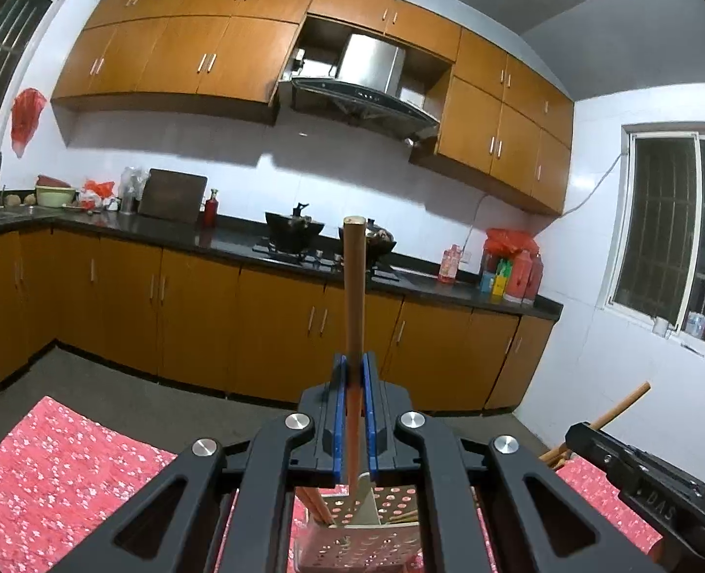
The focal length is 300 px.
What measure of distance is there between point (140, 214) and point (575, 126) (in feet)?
10.199

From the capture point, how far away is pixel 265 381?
4.533ft

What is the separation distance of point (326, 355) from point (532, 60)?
243.4cm

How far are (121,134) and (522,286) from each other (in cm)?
288.6

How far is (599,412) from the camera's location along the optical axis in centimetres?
117.9

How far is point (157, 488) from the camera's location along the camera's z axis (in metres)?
0.047

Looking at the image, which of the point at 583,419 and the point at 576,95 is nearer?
the point at 583,419

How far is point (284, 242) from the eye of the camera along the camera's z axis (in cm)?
146.6

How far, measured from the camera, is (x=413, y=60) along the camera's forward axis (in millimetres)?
1457

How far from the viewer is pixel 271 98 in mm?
1246

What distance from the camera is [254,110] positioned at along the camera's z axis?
1.371 m

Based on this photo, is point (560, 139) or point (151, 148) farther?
point (560, 139)

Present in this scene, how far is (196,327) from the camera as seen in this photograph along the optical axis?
4.075 ft

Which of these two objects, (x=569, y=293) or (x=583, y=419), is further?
(x=569, y=293)

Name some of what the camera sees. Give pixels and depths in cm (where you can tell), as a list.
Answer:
- holder (356, 545)
- red floral tabletop (62, 482)
- chopstick (354, 301): 9.7 cm

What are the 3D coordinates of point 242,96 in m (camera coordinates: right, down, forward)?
(-0.547, -0.940, 1.207)

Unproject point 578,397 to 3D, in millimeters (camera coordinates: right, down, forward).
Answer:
(1373, 676, 1367)

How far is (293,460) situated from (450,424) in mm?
1869
